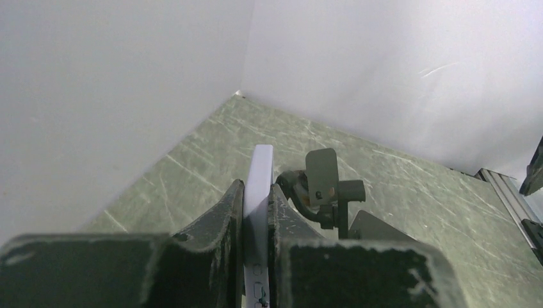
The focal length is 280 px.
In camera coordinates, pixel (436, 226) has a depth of 0.513 m.
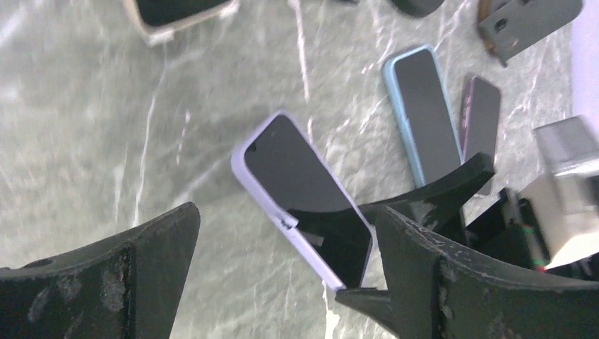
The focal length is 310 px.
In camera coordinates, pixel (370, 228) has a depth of 0.275 m.
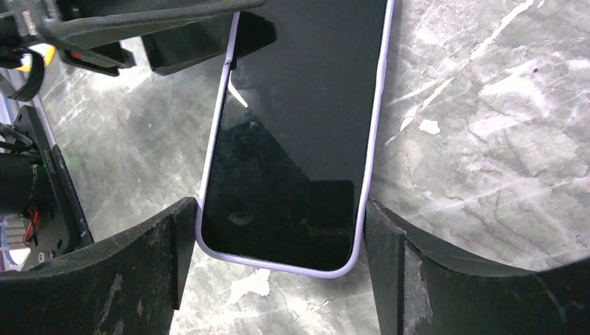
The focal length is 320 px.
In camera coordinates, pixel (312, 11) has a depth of 0.150 m.
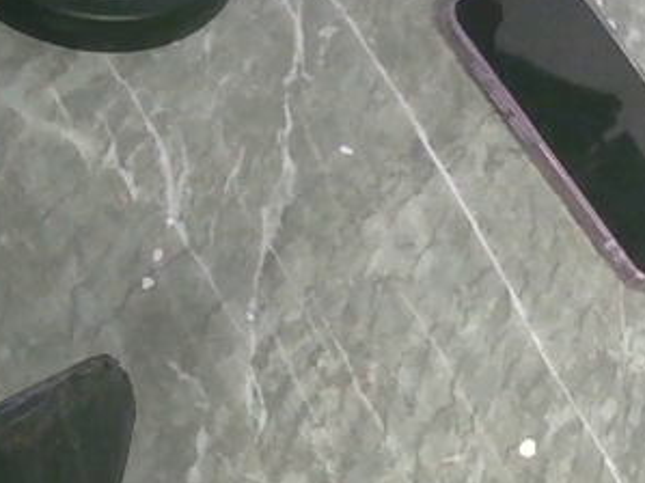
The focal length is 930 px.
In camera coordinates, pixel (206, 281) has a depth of 0.324 m.
